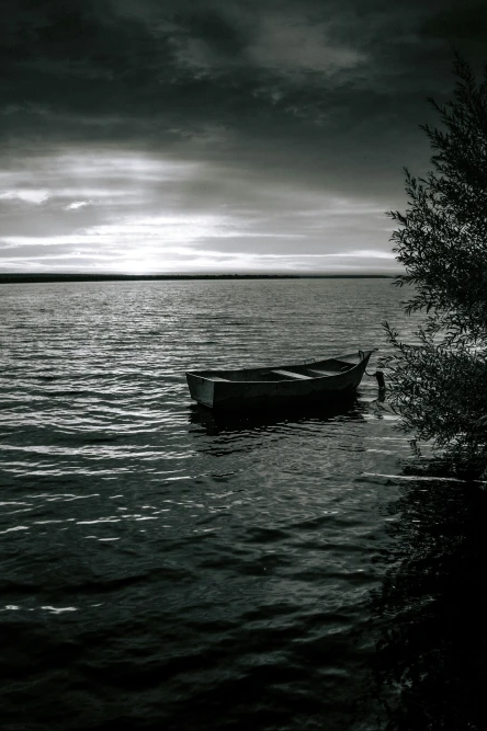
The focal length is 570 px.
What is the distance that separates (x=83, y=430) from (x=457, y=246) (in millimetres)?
14382

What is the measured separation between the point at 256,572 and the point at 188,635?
214 centimetres

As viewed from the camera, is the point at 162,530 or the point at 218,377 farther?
the point at 218,377

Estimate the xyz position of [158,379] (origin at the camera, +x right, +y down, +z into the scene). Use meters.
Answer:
(-4.77, 0.80, 32.25)

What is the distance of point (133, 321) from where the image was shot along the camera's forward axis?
79623 mm

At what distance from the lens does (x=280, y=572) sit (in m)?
10.5

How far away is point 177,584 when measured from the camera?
10134 mm

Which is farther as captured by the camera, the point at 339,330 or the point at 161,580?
the point at 339,330

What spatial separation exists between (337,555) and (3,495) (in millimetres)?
8416

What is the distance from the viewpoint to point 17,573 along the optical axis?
34.5 ft

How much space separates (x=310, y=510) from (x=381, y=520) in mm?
1622

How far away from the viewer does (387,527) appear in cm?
1244

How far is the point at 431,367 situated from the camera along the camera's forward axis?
44.6ft

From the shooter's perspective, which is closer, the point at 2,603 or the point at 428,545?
the point at 2,603

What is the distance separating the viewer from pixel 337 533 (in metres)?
12.2

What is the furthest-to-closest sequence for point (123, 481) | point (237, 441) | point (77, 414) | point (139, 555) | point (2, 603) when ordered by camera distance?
point (77, 414)
point (237, 441)
point (123, 481)
point (139, 555)
point (2, 603)

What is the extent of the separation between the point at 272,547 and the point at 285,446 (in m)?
7.65

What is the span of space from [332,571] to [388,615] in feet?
5.16

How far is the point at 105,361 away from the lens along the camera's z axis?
132 ft

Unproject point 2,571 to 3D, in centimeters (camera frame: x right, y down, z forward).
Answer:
(-437, 374, 1059)

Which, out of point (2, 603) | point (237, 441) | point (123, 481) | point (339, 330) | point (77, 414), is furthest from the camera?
point (339, 330)

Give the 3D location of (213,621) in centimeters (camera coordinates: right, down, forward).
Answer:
(-47, 398, 900)

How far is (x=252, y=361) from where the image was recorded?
38.4 m
